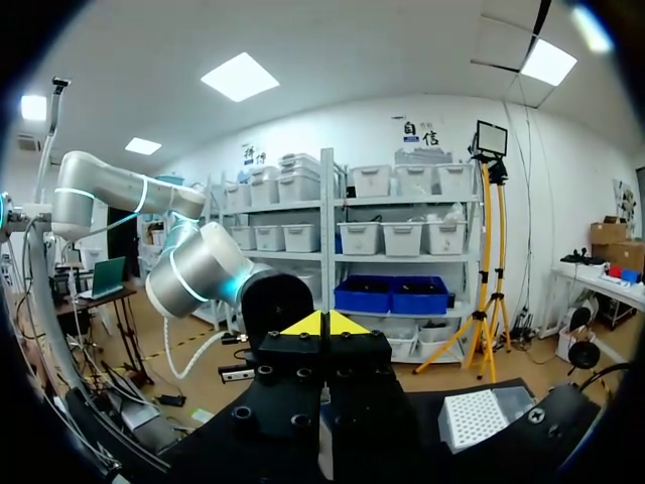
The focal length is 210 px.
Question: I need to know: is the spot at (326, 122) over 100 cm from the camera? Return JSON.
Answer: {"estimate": true}

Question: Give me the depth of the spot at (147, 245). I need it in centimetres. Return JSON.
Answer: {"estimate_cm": 274.9}

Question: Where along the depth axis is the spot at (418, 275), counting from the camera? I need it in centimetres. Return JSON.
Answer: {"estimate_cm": 187.9}

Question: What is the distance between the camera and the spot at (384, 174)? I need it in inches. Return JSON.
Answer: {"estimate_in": 57.3}

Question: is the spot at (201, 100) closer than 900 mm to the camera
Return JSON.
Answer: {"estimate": false}

